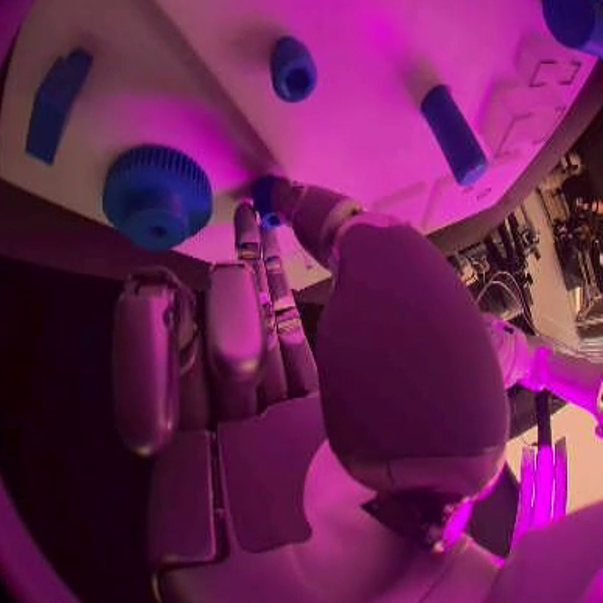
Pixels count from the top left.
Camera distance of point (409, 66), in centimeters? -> 5.5 cm
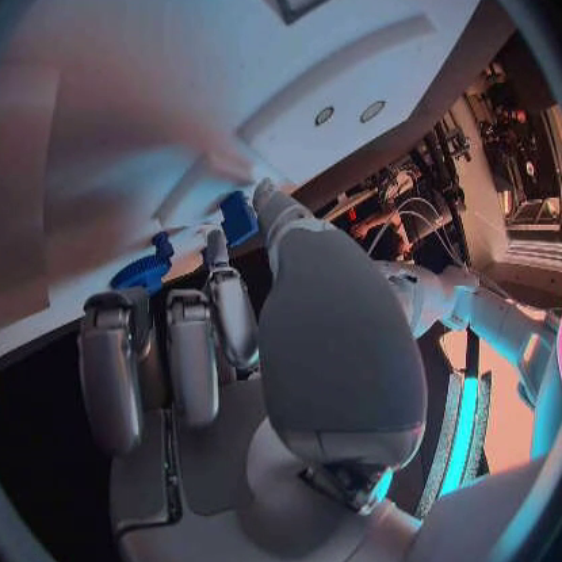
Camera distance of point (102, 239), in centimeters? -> 7.0 cm
